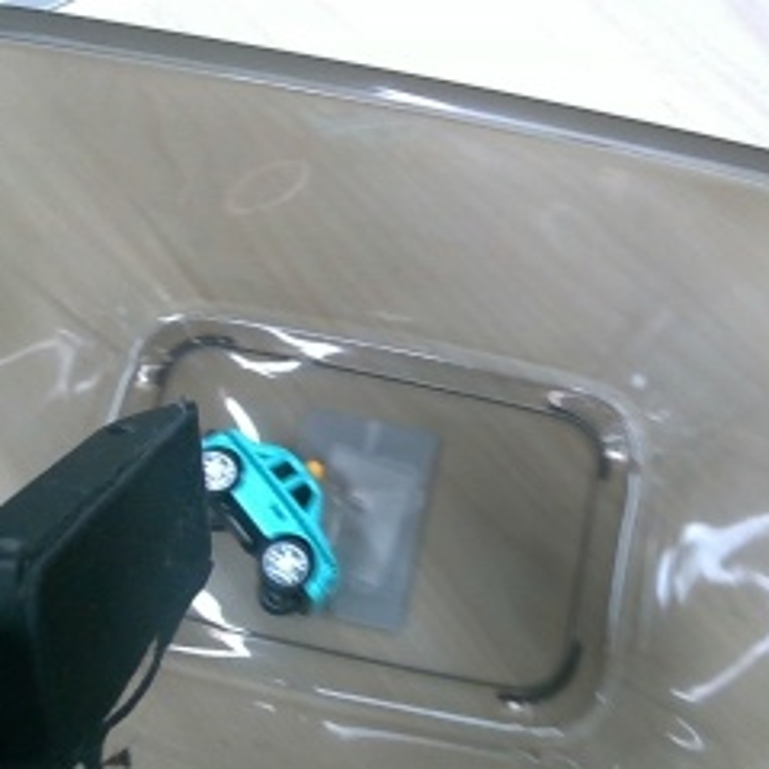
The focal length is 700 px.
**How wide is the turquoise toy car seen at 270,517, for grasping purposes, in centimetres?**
My estimate is 2.8 centimetres.

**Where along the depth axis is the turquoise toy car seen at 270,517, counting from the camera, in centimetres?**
I'd estimate 21.2 centimetres.

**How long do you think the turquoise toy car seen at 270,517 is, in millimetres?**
I'd put the turquoise toy car seen at 270,517 at 60 millimetres.

